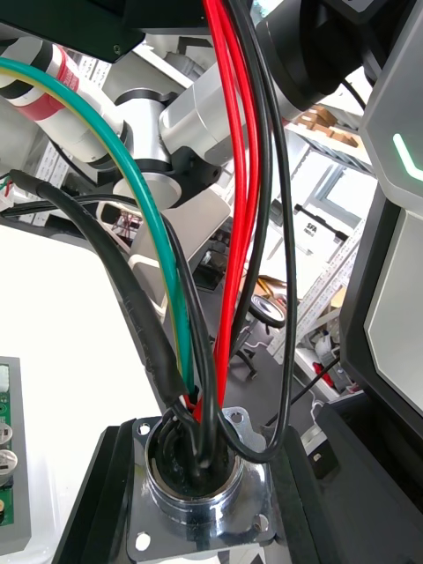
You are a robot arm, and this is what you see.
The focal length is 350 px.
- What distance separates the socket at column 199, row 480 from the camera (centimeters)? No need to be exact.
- 9 centimeters
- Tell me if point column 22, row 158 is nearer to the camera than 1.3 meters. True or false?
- false
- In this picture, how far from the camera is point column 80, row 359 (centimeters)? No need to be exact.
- 60 centimeters
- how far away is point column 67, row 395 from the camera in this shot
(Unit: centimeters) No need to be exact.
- 52 centimeters
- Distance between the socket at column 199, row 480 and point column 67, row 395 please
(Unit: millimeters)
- 494 millimeters
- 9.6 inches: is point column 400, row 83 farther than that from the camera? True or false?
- false
